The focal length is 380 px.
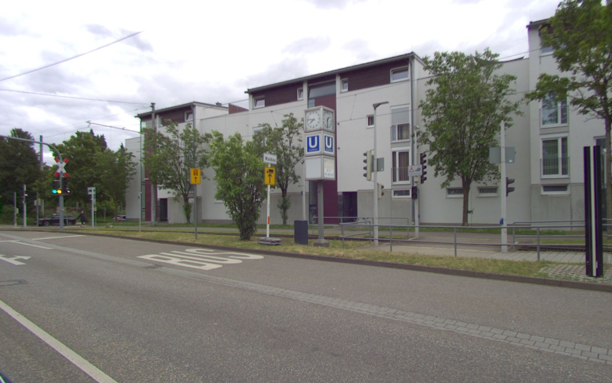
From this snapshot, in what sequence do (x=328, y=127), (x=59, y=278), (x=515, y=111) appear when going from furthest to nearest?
(x=515, y=111) > (x=328, y=127) > (x=59, y=278)

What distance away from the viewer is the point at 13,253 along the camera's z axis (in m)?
13.6

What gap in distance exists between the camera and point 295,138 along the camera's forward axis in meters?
29.2

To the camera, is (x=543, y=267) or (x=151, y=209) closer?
(x=543, y=267)

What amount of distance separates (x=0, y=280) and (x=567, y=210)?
2357 centimetres

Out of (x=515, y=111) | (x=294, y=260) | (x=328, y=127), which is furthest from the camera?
(x=515, y=111)

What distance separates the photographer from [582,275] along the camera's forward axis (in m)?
6.84

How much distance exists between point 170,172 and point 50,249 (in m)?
17.5

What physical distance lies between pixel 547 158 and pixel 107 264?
21.6m

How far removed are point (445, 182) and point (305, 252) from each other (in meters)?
15.8

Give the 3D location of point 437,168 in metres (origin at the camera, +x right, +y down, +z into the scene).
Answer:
(7.08, -1.23, 20.47)

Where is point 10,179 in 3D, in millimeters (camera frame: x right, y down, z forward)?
(-40711, -1605, 52035)

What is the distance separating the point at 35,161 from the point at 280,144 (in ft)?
138

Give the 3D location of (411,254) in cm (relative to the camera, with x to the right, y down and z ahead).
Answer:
(299, 172, 1063)

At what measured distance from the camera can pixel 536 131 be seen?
20755 millimetres

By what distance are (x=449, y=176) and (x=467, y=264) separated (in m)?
12.8

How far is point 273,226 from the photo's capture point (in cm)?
2871

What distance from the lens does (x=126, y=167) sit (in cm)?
4318

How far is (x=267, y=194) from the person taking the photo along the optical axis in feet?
46.4

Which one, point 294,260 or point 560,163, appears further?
point 560,163

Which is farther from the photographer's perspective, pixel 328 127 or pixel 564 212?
pixel 564 212

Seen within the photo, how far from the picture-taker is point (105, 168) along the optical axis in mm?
40516

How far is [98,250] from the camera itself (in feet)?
47.2
